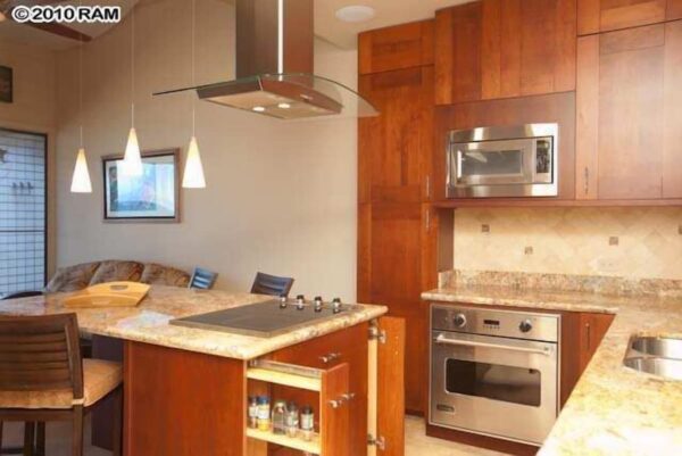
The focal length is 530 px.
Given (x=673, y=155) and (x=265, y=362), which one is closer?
(x=265, y=362)

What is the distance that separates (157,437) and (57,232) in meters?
5.30

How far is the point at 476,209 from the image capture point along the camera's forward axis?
372 cm

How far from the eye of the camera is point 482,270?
3715 mm

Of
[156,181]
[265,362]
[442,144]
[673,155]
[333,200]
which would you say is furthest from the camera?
[156,181]

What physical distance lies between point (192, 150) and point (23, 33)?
4.24m

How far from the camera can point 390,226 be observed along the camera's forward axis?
3.63m

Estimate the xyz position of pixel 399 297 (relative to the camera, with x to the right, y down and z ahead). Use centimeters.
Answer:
(40, 47, 359)

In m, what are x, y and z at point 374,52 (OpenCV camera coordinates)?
(0.23, -1.23, 3.69)

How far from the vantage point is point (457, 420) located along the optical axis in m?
3.17

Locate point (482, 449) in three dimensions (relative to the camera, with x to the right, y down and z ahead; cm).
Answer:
(83, 131, 310)

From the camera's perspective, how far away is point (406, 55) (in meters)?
3.57

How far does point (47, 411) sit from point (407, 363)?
2.19 meters

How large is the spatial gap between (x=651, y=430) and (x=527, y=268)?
2545mm

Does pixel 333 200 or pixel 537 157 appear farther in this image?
pixel 333 200

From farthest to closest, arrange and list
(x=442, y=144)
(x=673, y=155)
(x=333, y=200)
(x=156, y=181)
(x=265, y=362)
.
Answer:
1. (x=156, y=181)
2. (x=333, y=200)
3. (x=442, y=144)
4. (x=673, y=155)
5. (x=265, y=362)

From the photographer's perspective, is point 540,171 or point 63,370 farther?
point 540,171

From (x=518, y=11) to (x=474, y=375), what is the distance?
217 centimetres

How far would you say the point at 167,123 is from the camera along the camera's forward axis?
551 cm

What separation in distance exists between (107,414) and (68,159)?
4.41 metres

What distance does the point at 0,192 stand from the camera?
5.80 metres

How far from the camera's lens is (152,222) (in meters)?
5.59

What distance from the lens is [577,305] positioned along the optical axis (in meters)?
2.82
